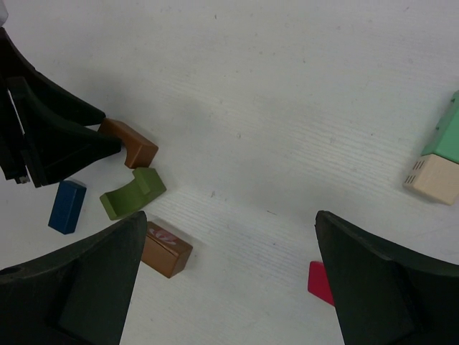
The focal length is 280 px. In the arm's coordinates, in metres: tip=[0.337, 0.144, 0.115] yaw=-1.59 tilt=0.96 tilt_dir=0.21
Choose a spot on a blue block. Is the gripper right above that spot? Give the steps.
Blue block: at (66, 211)
Where the gripper would land: (275, 201)
Offset right in the image: about -0.245 m
Offset up in the image: about -0.016 m
Image right, in the arm's axes = (cos(yaw), sin(yaw)) = (cos(-1.59), sin(-1.59)) = (-0.019, -1.000)
Image up, in the arm's axes = (-sin(yaw), cos(yaw)) = (1.000, -0.019)
Move = offset right * image right + offset up * image up = -0.245 * (-0.019, -1.000) + (-0.016) * (1.000, -0.019) = (-0.011, 0.245) m
Goal = tip + move = (0.337, 0.144) + (-0.011, 0.245) = (0.326, 0.389) m
Length of the move = sqrt((-0.011)^2 + 0.245^2) = 0.245 m
Lined up (within 0.02 m)? 0.245 >= 0.02, so no
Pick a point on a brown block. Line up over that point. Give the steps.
Brown block: at (166, 253)
Where the gripper would land: (275, 201)
Offset right in the image: about -0.099 m
Offset up in the image: about -0.050 m
Image right, in the arm's axes = (cos(yaw), sin(yaw)) = (cos(-1.59), sin(-1.59)) = (-0.019, -1.000)
Image up, in the arm's axes = (-sin(yaw), cos(yaw)) = (1.000, -0.019)
Move = offset right * image right + offset up * image up = -0.099 * (-0.019, -1.000) + (-0.050) * (1.000, -0.019) = (-0.048, 0.100) m
Goal = tip + move = (0.337, 0.144) + (-0.048, 0.100) = (0.289, 0.244) m
Length of the move = sqrt((-0.048)^2 + 0.100^2) = 0.111 m
Lined up already (within 0.02 m)? 0.111 >= 0.02, so no
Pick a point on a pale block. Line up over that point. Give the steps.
Pale block: at (432, 177)
Where the gripper would land: (275, 201)
Offset right in the image: about 0.124 m
Offset up in the image: about 0.020 m
Image right, in the arm's axes = (cos(yaw), sin(yaw)) = (cos(-1.59), sin(-1.59)) = (-0.019, -1.000)
Image up, in the arm's axes = (-sin(yaw), cos(yaw)) = (1.000, -0.019)
Move = offset right * image right + offset up * image up = 0.124 * (-0.019, -1.000) + 0.020 * (1.000, -0.019) = (0.018, -0.124) m
Goal = tip + move = (0.337, 0.144) + (0.018, -0.124) = (0.355, 0.020) m
Length of the move = sqrt(0.018^2 + (-0.124)^2) = 0.125 m
Lined up already (within 0.02 m)? 0.125 >= 0.02, so no
